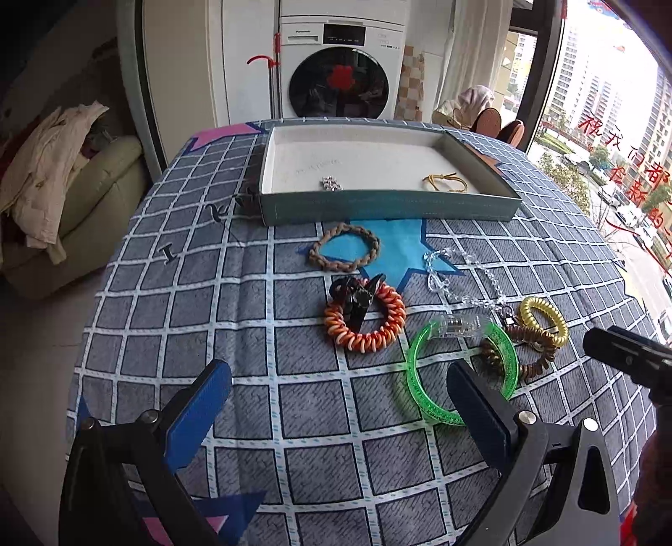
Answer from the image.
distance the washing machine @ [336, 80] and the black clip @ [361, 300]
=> 1265 mm
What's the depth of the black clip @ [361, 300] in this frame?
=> 161 mm
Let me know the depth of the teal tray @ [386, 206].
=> 227 mm
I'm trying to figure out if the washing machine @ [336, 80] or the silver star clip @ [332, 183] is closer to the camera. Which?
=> the silver star clip
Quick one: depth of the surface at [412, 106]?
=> 1143 mm
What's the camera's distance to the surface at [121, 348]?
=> 146 mm
